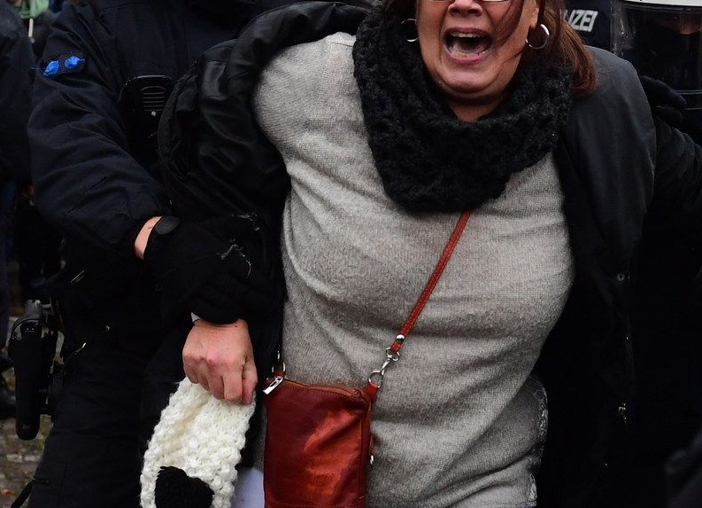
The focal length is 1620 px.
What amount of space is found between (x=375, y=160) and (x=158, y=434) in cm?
57

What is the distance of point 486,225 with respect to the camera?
8.23 feet

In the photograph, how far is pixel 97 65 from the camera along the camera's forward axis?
3.12 metres

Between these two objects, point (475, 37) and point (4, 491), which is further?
point (4, 491)

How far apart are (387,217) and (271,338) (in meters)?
0.28

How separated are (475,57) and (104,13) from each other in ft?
3.14

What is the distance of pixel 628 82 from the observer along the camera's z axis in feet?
8.85

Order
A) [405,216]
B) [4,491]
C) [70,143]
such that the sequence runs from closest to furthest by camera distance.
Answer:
[405,216] < [70,143] < [4,491]

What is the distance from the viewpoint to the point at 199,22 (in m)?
3.29

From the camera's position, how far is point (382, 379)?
2.49m

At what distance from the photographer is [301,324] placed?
256 cm

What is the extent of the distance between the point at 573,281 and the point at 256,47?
0.63 meters

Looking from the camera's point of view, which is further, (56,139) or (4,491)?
(4,491)

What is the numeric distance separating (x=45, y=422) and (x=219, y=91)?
4.23 m

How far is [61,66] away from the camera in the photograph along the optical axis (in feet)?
10.2

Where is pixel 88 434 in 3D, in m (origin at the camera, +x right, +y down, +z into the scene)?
(-0.50, 0.34, 3.10)

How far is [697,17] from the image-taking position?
333 centimetres

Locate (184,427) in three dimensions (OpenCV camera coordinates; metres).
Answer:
(-0.27, 0.28, 2.60)

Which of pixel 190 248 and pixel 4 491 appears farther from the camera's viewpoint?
pixel 4 491

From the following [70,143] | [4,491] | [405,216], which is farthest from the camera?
[4,491]

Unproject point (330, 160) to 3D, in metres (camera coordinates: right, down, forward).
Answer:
(-0.03, -0.15, 2.53)

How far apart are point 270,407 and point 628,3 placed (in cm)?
138

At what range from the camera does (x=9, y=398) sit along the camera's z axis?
682cm
